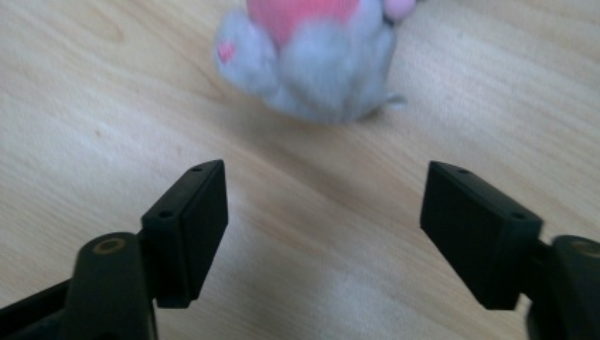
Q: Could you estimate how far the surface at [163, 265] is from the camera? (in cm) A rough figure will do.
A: 7 cm
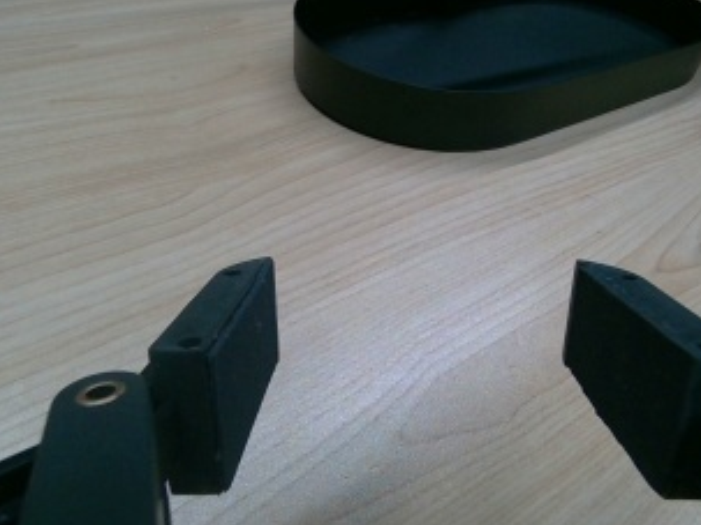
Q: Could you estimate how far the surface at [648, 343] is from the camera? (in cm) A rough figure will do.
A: 7 cm
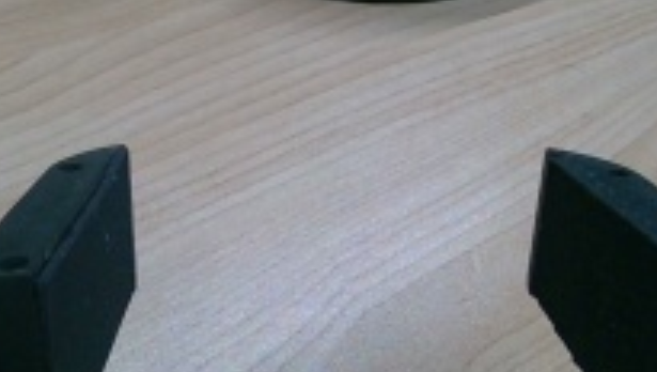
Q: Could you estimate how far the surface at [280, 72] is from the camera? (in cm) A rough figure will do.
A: 21 cm
